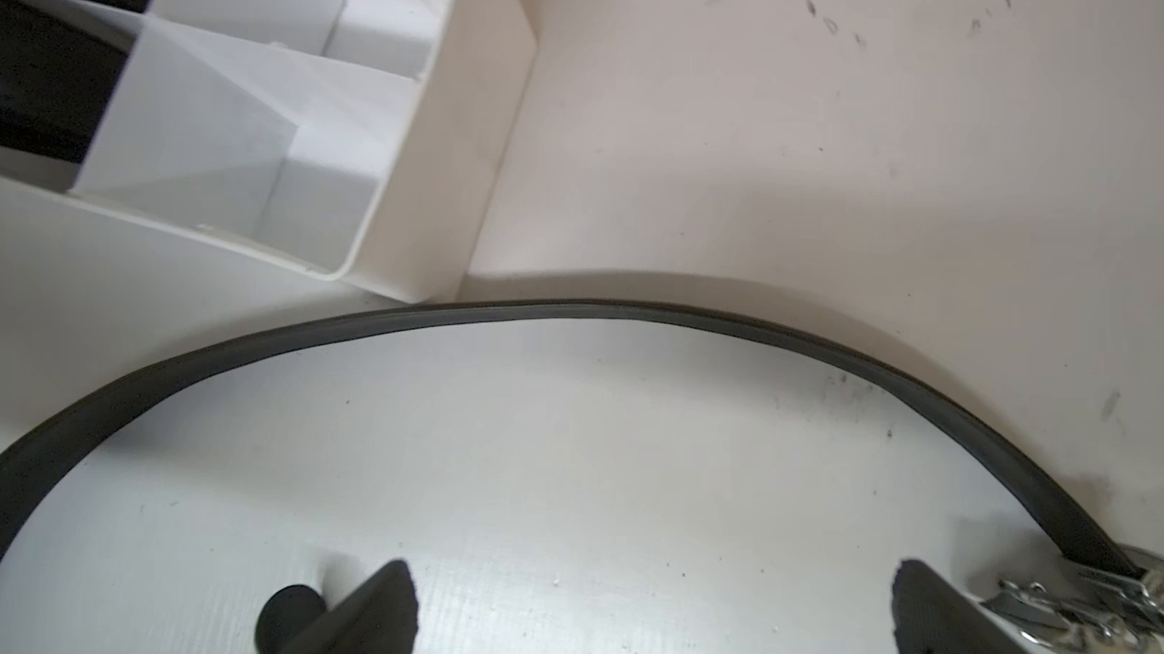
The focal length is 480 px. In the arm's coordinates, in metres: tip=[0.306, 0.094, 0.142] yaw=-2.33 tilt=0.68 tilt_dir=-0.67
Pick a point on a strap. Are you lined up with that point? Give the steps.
Strap: pixel (584, 311)
Spot straight below the gripper: (667, 499)
Error right in the image ~ -0.042 m
Error up in the image ~ 0.085 m
Image right, in the arm's axes = (cos(yaw), sin(yaw)) = (cos(-2.33), sin(-2.33)) = (-0.688, -0.725)
Image up, in the arm's axes = (-sin(yaw), cos(yaw)) = (0.725, -0.688)
Move = error right * image right + error up * image up = -0.042 * (-0.688, -0.725) + 0.085 * (0.725, -0.688) = (0.091, -0.028) m
New position = tip + move = (0.306, 0.094) + (0.091, -0.028) = (0.397, 0.066) m
Distance to move = sqrt(0.091**2 + (-0.028)**2) = 0.095 m
Lined up (within 0.02 m)? 0.095 >= 0.02, so no
